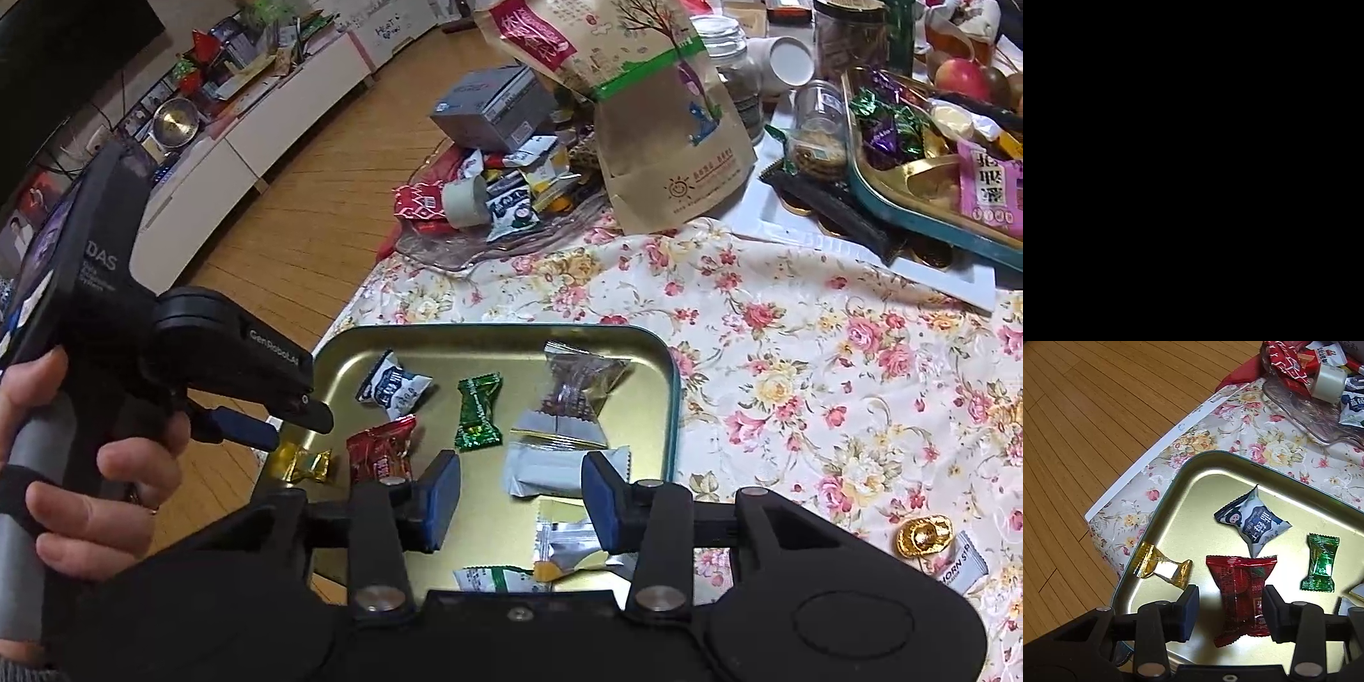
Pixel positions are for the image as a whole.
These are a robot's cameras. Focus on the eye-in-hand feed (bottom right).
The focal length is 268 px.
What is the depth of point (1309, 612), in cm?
9.3
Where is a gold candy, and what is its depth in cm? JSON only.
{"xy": [1162, 569], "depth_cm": 24.5}
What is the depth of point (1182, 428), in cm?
30.4
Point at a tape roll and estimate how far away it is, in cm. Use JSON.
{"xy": [1329, 381], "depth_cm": 25.5}
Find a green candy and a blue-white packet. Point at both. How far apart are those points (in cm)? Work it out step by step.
Green candy: pixel (1321, 564), depth ≈ 24.6 cm
Blue-white packet: pixel (1253, 520), depth ≈ 24.5 cm
Gap in the image plane ≈ 7.8 cm
Depth gap = 24.6 - 24.5 = 0.1 cm
Straight-line distance = sqrt(gap in the image plane^2 + depth gap^2) = sqrt(7.8^2 + 0.1^2) = 7.8 cm
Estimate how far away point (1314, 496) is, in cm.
26.0
